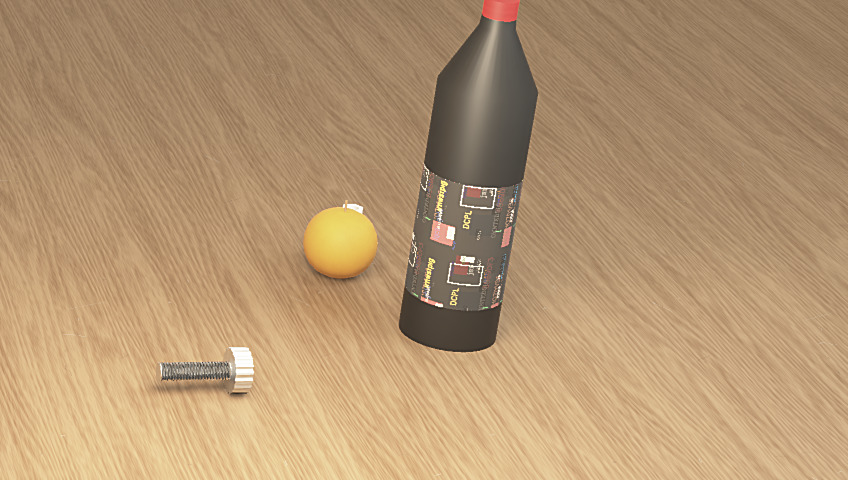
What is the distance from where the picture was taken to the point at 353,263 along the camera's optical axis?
7.697 ft

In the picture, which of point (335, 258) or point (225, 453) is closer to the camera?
point (225, 453)

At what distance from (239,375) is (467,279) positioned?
248 millimetres

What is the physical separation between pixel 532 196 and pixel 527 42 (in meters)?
0.56

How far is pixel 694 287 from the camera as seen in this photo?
2.49 metres

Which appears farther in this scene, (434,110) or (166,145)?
(166,145)

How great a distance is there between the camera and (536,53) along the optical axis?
123.59 inches

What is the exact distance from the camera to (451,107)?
7.174ft

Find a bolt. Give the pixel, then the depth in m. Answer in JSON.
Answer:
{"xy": [225, 370], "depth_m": 2.095}

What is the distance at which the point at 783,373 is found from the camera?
7.615 ft

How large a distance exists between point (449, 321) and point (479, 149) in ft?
0.53

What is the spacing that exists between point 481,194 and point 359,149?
0.53 m

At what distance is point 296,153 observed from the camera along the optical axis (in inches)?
105.30

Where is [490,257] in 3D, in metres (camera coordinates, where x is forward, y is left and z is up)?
(2.231, -0.058, -0.015)

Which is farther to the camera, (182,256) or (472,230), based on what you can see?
(182,256)

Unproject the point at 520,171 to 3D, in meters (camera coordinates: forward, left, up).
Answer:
(2.219, -0.083, 0.059)

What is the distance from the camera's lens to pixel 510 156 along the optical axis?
2.20 metres

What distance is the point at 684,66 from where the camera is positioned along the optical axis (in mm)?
3181
